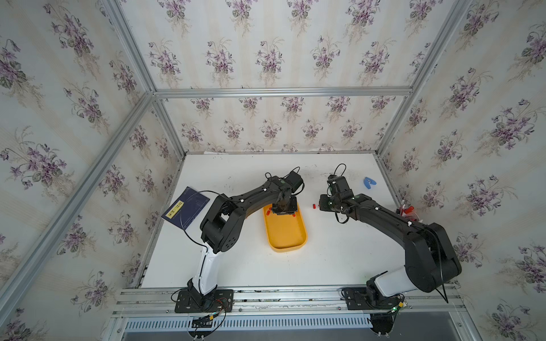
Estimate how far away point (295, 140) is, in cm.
121.3
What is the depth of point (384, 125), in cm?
113.8
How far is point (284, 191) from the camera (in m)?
0.681
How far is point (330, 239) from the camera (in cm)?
89.2
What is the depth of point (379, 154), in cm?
126.4
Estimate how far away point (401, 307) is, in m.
0.710
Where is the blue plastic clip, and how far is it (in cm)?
(367, 181), 108.2 cm
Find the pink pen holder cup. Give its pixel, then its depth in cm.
(408, 211), 86.1 cm
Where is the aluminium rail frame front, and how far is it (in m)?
(315, 303), 0.749 m
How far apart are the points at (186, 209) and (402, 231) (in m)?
0.863
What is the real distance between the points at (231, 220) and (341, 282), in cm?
54.8
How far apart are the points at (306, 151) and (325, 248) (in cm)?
59.9
